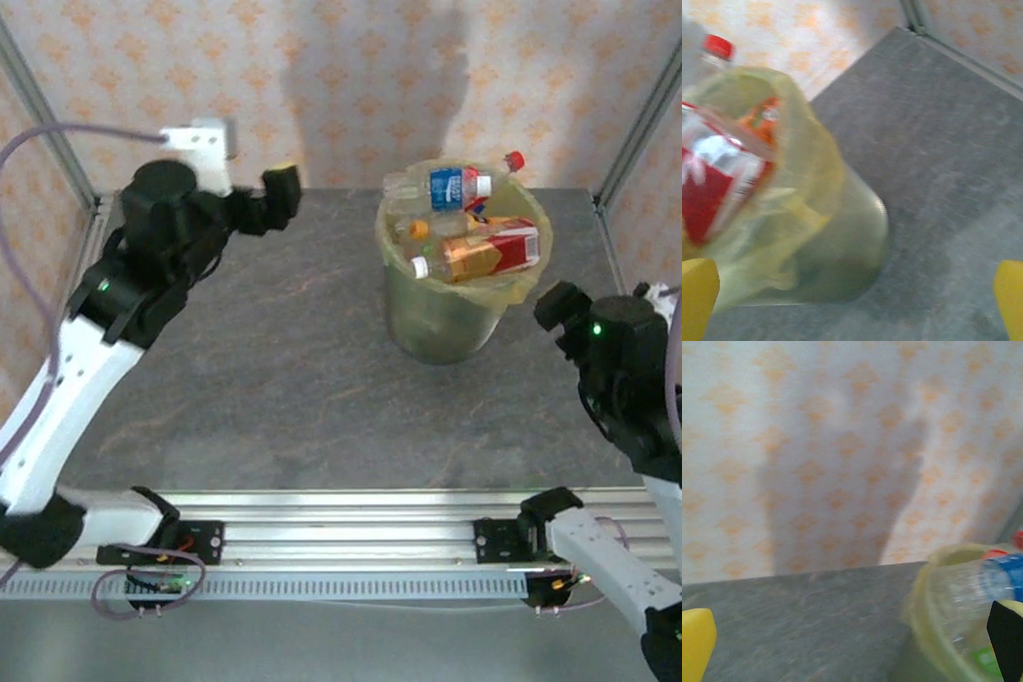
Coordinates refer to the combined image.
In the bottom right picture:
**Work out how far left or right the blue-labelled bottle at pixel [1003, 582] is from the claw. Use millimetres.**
right by 168

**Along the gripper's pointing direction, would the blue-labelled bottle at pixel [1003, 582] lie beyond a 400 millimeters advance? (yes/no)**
No

